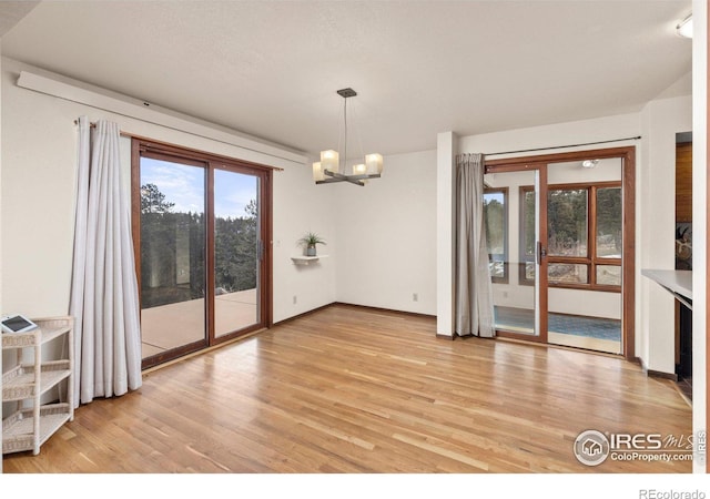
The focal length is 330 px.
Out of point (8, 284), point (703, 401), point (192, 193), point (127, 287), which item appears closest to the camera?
point (703, 401)

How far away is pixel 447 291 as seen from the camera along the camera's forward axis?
436 cm

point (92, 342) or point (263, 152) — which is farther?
point (263, 152)

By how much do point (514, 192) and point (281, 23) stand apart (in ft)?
11.5

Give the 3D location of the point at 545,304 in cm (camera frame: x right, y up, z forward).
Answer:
(241, -69, 411)

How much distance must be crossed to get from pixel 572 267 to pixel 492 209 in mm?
2037

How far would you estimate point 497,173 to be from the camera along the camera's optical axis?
14.4 feet

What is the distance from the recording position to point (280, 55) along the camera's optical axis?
242 centimetres

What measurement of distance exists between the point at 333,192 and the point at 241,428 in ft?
15.0

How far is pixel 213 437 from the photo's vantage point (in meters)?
2.23

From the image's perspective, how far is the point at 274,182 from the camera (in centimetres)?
486

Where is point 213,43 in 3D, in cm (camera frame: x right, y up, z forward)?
(-99, 144, 227)

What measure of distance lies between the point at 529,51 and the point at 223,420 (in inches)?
139

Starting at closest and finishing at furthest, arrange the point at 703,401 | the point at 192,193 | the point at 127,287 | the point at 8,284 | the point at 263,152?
the point at 703,401
the point at 8,284
the point at 127,287
the point at 192,193
the point at 263,152

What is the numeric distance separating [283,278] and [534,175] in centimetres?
381

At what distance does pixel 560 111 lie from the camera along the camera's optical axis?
3.54 meters

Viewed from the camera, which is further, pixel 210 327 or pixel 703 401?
pixel 210 327

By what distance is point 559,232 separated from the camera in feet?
16.6

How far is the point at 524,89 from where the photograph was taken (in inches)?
117

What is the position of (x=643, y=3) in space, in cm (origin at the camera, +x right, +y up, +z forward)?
(166, 141, 187)

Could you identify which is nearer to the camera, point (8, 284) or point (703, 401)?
point (703, 401)

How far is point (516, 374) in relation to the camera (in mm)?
3238

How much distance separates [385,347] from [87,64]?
3.92 metres
